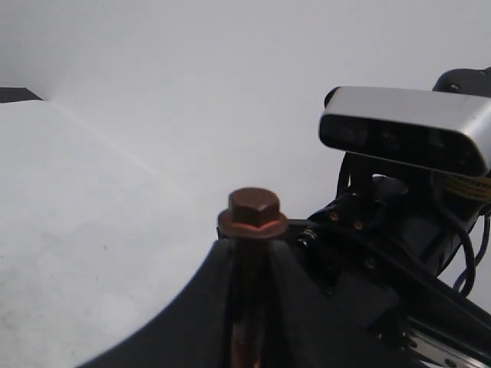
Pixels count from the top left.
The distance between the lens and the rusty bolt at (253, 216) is 103mm.
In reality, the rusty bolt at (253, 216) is 17mm wide.
